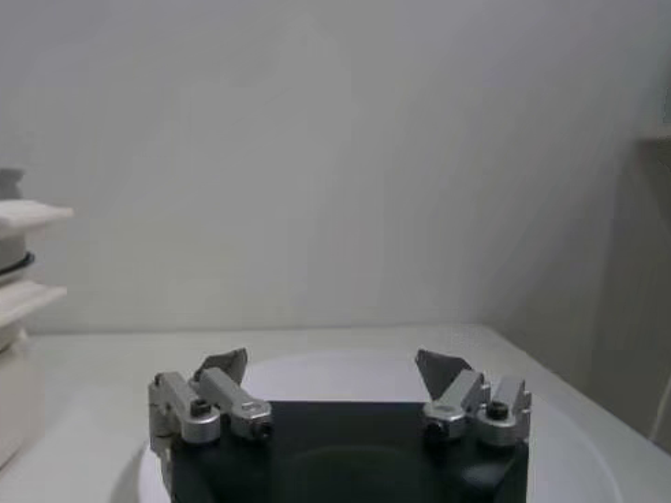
- range pixel 506,187 to pixel 129,197 (inches): 20.5
- range to pixel 641,208 (inches): 26.6
- farther one between pixel 488,22 and pixel 642,338: pixel 642,338
- pixel 528,33 z distance from camera (inches): 24.0
- pixel 506,187 distance from lens (inches): 25.3
- measured depth of pixel 129,197 (inches): 23.0
- camera range to pixel 372,269 (inches): 25.1
